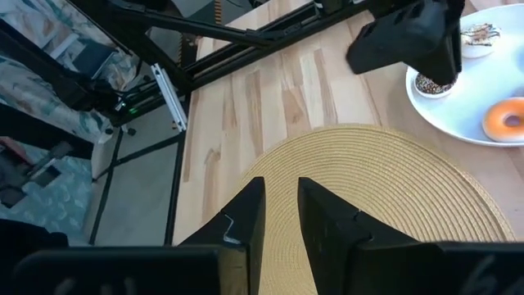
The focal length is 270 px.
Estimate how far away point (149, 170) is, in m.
2.01
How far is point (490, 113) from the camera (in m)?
0.29
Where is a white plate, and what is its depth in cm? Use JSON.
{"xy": [490, 82], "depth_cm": 32.1}
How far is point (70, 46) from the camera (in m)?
2.21
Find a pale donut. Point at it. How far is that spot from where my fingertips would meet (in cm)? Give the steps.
Where the fingertips would meet: at (286, 191), depth ≈ 10.9 cm
Pale donut: at (504, 133), depth ≈ 27.4 cm
Ahead = object depth − fingertip depth = 27.4 − 10.9 = 16.5 cm
Right of the fingertips ≈ 24.3 cm
Down from the fingertips ≈ -3.1 cm
Distance = √(ahead² + right² + down²) = √(16.5² + 24.3² + (-3.1)²) = 29.5 cm
